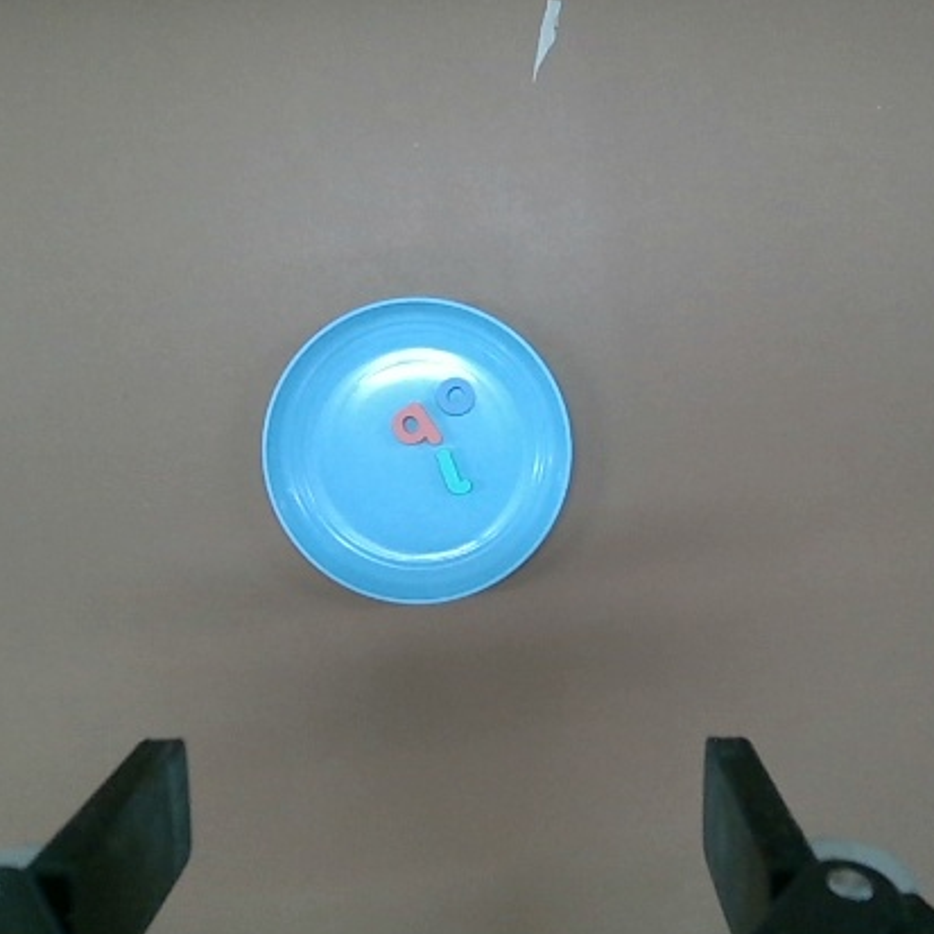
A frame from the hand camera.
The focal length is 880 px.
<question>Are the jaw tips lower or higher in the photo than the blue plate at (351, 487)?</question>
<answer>lower</answer>
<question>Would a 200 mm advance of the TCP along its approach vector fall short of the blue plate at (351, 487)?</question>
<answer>yep</answer>
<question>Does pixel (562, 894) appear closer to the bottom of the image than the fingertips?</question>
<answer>yep</answer>
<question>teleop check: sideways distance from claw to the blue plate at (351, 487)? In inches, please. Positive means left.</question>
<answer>3.6</answer>
